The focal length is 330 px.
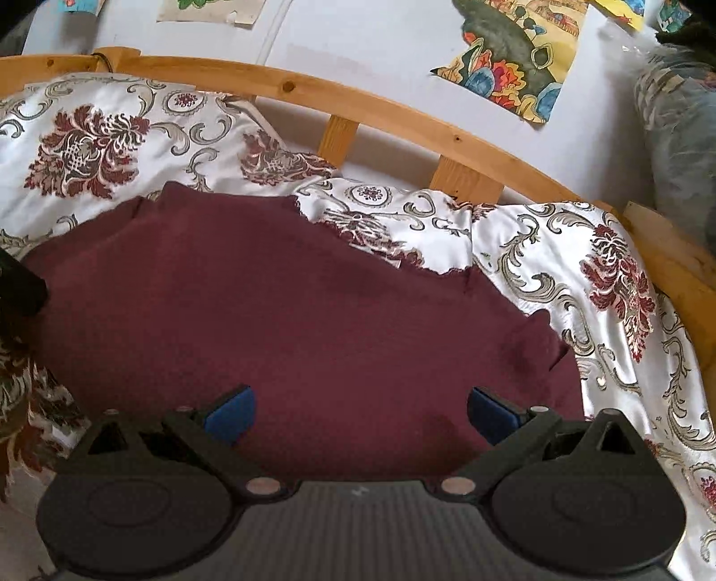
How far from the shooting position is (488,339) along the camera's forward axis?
262mm

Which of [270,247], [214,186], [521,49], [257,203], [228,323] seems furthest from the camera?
[521,49]

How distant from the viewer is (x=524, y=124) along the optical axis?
0.49 m

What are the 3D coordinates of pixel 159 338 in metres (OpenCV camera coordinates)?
(-0.121, 0.017, 0.173)

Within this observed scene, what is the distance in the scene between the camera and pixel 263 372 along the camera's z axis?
0.19 meters

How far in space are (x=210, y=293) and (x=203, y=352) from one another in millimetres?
51

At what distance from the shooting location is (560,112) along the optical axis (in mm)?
466

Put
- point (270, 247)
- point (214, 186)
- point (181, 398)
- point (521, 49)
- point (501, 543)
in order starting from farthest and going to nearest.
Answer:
point (521, 49) → point (214, 186) → point (270, 247) → point (181, 398) → point (501, 543)

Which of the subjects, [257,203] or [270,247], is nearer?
[270,247]

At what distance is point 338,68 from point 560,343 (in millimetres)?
554

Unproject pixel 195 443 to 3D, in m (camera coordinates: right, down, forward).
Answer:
(-0.042, 0.034, 0.071)

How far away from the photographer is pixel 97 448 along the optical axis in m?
0.06

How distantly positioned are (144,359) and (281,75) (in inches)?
19.30

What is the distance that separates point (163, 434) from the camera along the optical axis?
0.252 feet

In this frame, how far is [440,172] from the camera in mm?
493

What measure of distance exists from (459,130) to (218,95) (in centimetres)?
39.8

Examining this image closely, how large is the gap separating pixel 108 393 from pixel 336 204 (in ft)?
1.04

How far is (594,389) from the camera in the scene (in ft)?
0.74

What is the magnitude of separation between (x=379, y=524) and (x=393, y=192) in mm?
466

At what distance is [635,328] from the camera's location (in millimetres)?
293

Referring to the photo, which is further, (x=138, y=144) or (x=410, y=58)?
(x=410, y=58)

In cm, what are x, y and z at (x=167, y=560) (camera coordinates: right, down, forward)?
(-2.9, 3.8, 3.2)

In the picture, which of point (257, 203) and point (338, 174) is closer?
point (257, 203)
